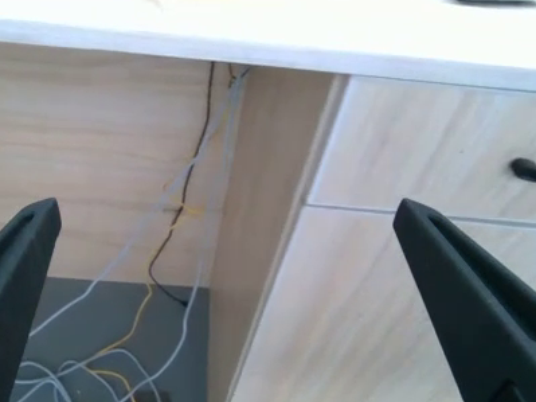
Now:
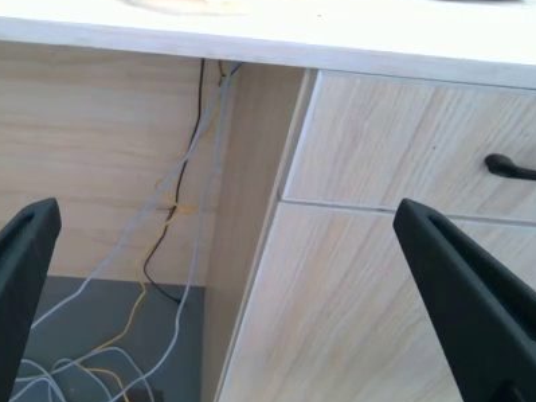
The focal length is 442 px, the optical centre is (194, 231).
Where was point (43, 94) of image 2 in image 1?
[51, 96]
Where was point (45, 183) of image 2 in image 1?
[49, 185]
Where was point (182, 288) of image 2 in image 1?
[188, 290]
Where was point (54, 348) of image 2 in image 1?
[60, 350]
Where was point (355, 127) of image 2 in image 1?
[383, 131]
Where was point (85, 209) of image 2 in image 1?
[91, 210]
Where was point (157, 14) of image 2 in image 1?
[191, 18]
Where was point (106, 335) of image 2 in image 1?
[112, 337]
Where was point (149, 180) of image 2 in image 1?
[156, 182]
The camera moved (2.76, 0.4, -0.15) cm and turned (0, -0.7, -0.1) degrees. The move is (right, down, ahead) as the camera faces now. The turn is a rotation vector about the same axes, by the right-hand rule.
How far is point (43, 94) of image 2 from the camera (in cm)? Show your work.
In image 1: (51, 96)
Lens distortion: small
Without the rotation = (51, 96) rotated by (0, 0.7, 0.1) degrees = (57, 96)
Shift in x = 57 - 43 = 14 px
Pixels from centre = 57 - 194 = -137 px
Depth = (focal length · move right - pixels from centre · move ahead) / shift = (442 · 2.76 - (-137) · (-0.15)) / 14 = (1219.92 - 20.55) / 14 = 1199.37 / 14 = 85.7 cm
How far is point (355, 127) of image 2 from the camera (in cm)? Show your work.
In image 1: (383, 131)
Lens distortion: small
Without the rotation = (383, 131) rotated by (0, 0.7, 0.1) degrees = (390, 131)
Shift in x = 390 - 355 = 35 px
Pixels from centre = 390 - 194 = 196 px
Depth = (focal length · move right - pixels from centre · move ahead) / shift = (442 · 2.76 - 196 · (-0.15)) / 35 = (1219.92 - (-29.4)) / 35 = 1249.32 / 35 = 35.7 cm
